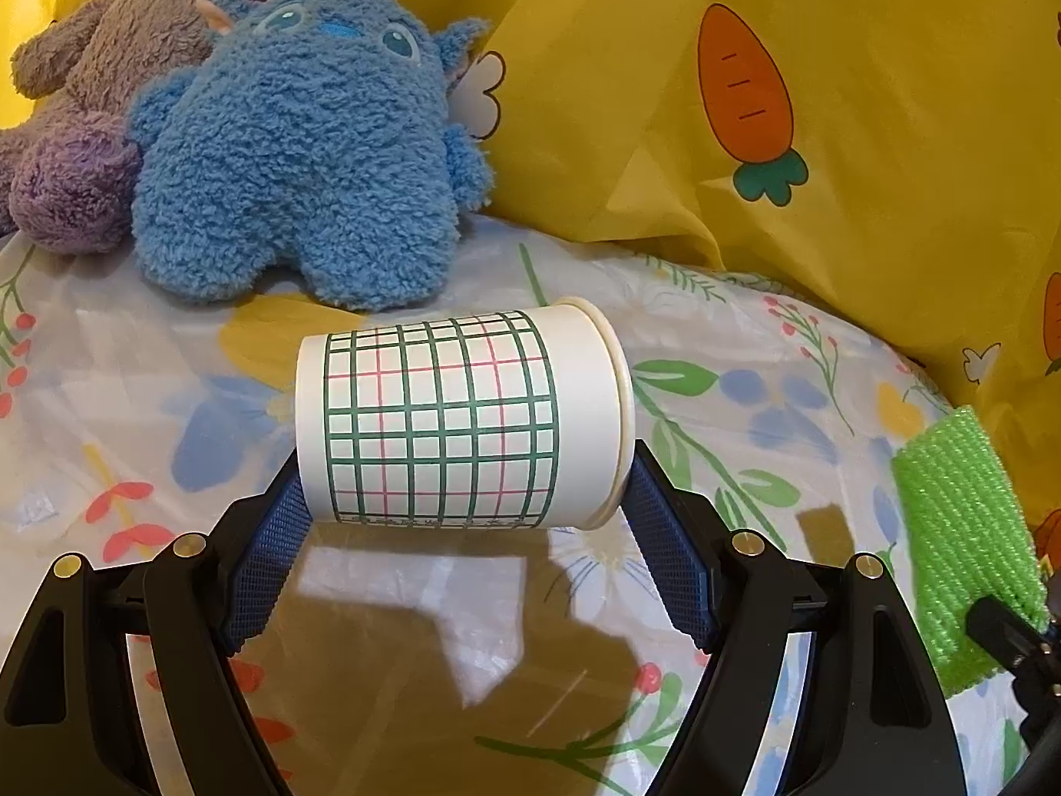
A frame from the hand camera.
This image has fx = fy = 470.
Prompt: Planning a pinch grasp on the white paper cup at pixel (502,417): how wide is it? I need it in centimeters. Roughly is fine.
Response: 5 cm

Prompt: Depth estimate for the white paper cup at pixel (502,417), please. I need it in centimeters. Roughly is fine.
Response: 10 cm

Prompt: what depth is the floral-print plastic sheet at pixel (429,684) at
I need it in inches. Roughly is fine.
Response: 4 in

